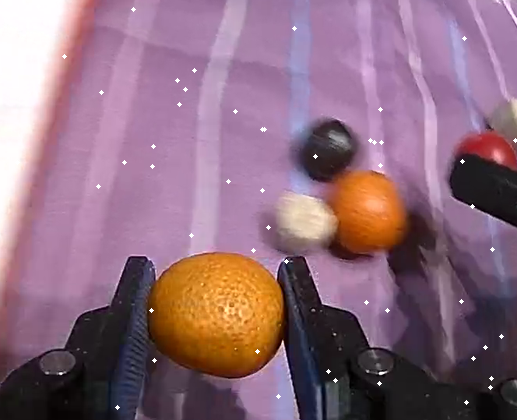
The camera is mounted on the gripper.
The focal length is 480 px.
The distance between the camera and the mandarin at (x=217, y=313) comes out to 4.0 in.
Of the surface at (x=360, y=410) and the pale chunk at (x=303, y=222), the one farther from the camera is the pale chunk at (x=303, y=222).
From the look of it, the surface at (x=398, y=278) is 8.5 in from the camera.
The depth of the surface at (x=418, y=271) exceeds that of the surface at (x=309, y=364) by 5.4 in.
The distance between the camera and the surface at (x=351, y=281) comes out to 8.2 in.
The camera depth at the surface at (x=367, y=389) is 3.1 in.
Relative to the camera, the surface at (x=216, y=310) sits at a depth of 4.0 in.
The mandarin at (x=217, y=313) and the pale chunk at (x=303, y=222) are 3.8 in apart.
